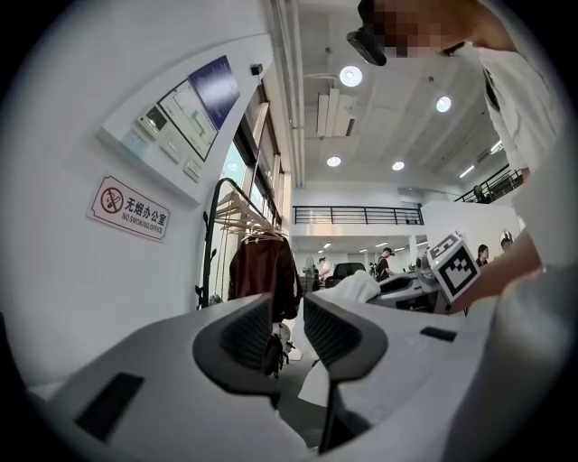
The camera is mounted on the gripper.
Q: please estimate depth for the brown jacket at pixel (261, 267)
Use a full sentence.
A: From the lens, the brown jacket at pixel (261, 267) is about 1.11 m away.
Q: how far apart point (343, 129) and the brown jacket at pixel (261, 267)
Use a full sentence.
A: From point (343, 129) to the brown jacket at pixel (261, 267) it is 4.83 m.
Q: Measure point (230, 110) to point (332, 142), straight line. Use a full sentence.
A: The real-world distance between point (230, 110) and point (332, 142) is approximately 4.89 m.
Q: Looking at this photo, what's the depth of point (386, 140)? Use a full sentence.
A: The estimated depth of point (386, 140) from the camera is 3.80 m.
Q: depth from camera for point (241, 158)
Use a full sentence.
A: Point (241, 158) is at a depth of 1.71 m.
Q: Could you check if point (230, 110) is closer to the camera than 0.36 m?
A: no
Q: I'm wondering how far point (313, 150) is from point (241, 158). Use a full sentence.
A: Going straight from point (241, 158) to point (313, 150) covers 4.08 m.
